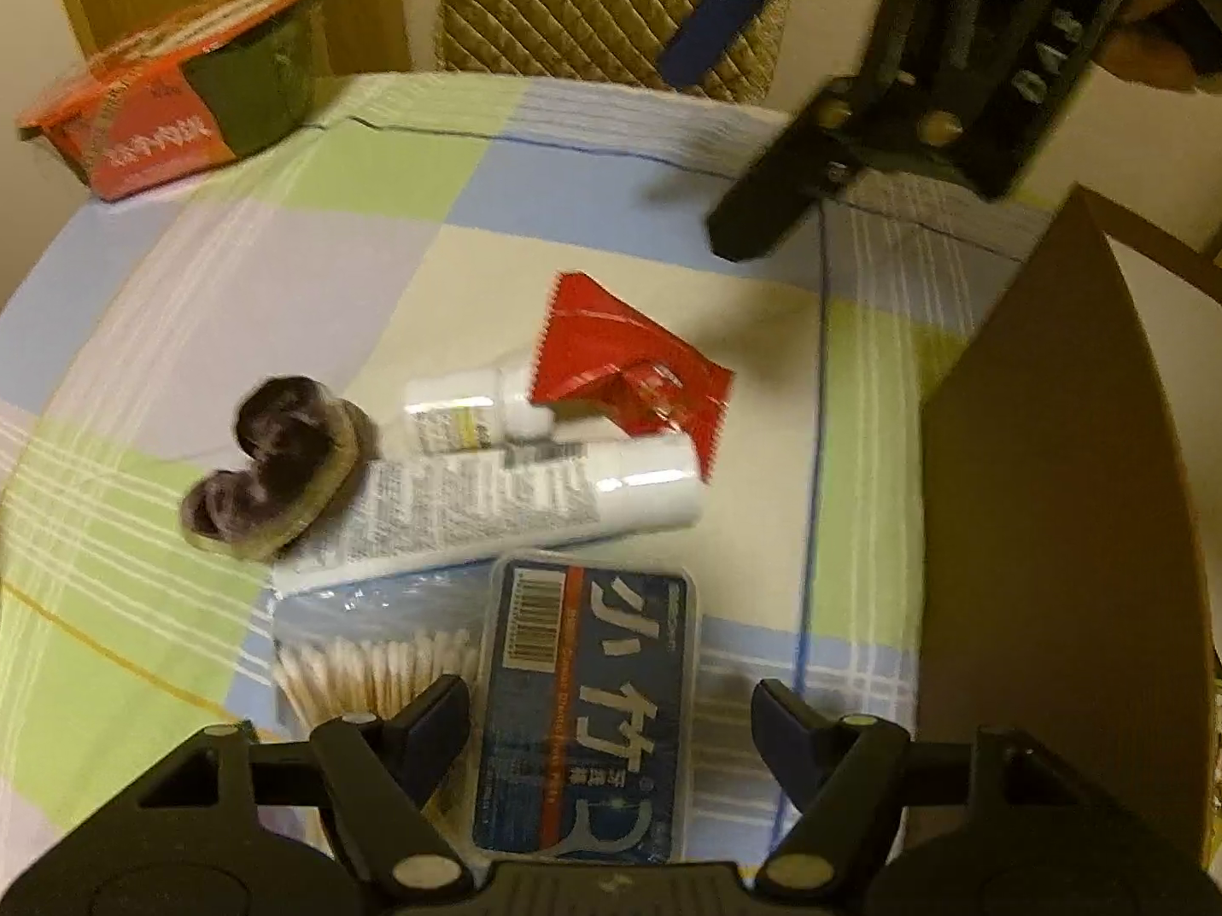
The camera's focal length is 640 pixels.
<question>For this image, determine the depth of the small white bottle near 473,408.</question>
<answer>around 18.8 cm</answer>
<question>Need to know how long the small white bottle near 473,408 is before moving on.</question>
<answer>around 3.8 cm</answer>
